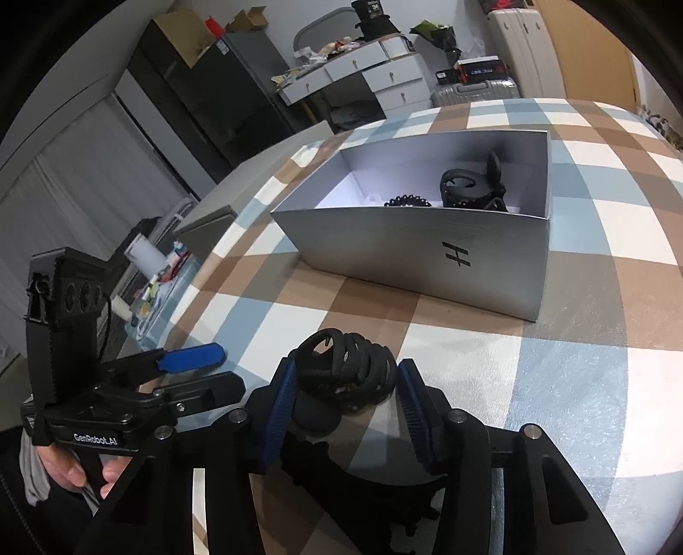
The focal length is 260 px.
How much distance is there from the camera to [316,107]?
68.18 inches

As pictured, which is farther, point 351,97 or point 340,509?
point 351,97

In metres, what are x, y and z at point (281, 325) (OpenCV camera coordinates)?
(-0.053, 0.023, 0.203)

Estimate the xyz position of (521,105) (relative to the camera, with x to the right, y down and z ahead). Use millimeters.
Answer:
(288, -318, 278)

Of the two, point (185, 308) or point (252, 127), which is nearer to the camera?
point (185, 308)

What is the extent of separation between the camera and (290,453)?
0.123 metres

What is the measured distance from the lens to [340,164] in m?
0.223

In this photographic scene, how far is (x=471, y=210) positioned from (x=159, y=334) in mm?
888

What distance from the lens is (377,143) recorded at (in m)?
0.190

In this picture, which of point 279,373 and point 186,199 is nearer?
point 279,373

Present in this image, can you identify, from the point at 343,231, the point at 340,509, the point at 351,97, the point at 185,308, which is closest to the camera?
the point at 340,509

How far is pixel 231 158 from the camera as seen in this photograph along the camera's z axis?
6.956ft

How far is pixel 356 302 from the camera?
181 mm

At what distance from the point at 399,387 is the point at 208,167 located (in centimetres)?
305.6

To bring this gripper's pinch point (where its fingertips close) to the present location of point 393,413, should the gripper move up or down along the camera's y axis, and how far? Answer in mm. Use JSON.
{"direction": "down", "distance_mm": 21}

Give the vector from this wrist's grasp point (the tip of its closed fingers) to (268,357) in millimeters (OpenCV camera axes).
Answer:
(-61, 9, 58)

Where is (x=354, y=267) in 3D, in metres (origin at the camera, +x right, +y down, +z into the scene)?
(0.004, -0.020, 0.181)

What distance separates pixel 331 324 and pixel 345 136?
49.0cm

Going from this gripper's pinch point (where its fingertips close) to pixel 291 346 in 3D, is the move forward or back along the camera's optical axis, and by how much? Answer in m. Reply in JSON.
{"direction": "forward", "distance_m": 0.054}

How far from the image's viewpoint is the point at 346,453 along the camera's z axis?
0.384 feet

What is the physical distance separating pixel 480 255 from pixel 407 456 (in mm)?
97

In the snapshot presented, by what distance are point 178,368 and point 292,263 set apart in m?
0.146

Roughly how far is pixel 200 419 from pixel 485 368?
0.212m

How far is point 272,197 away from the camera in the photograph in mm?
437

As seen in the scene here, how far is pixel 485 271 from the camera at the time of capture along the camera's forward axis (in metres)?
0.110

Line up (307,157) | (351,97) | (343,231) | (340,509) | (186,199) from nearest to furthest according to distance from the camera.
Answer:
(340,509) < (343,231) < (307,157) < (186,199) < (351,97)

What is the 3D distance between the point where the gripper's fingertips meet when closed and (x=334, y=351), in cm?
2.1
